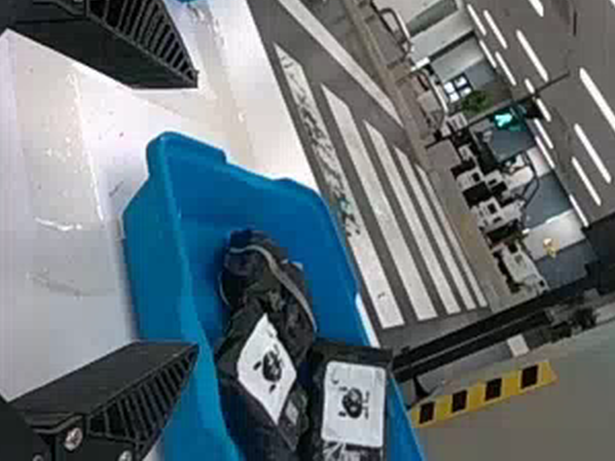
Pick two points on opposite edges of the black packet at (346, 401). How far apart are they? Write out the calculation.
Actual size: about 6.8 cm
Edge pixels: (312, 400), (386, 404)
Size in pixels = sqrt((386 - 312)^2 + (404 - 400)^2) = 74 px
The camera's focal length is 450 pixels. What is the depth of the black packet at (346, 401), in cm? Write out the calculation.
Distance = focal length * actual size / size in pixels = 450 * 6.8 / 74 = 41.4 cm
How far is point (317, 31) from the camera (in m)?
4.940
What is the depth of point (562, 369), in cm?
212.3
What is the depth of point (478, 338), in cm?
162.7
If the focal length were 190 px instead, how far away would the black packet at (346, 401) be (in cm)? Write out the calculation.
Distance = focal length * actual size / size in pixels = 190 * 6.8 / 74 = 17.5 cm
